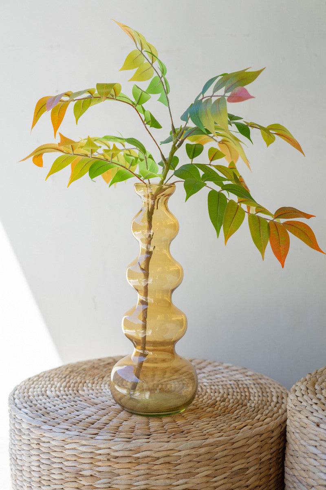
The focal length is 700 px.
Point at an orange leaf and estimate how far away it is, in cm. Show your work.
Pixel: (279, 241)
Edge pixels: (275, 221), (283, 266)
Size in the image = sqrt((283 - 275)^2 + (266 - 221)^2) = 46 px
Physical size: about 6.2 cm
Depth = focal length * physical size / size in the image = 700 * 6.2 / 46 = 94.3 cm
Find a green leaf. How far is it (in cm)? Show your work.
Pixel: (236, 80)
Edge pixels: (213, 88), (264, 68)
Size in the image = sqrt((264 - 213)^2 + (88 - 68)^2) = 55 px
Physical size: about 6.9 cm
Depth = focal length * physical size / size in the image = 700 * 6.9 / 55 = 87.8 cm
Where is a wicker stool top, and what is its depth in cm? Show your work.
Pixel: (111, 424)
Edge pixels: (9, 404), (285, 406)
Size in the image = sqrt((285 - 9)^2 + (406 - 404)^2) = 276 px
Physical size: about 42.0 cm
Depth = focal length * physical size / size in the image = 700 * 42.0 / 276 = 106.5 cm
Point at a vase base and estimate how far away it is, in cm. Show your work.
Pixel: (154, 386)
Edge pixels: (110, 386), (196, 386)
Size in the image = 196 - 110 = 86 px
Physical size: about 12.6 cm
Depth = focal length * physical size / size in the image = 700 * 12.6 / 86 = 102.6 cm
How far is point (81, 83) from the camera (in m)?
1.377
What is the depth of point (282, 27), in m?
1.277
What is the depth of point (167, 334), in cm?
103.3
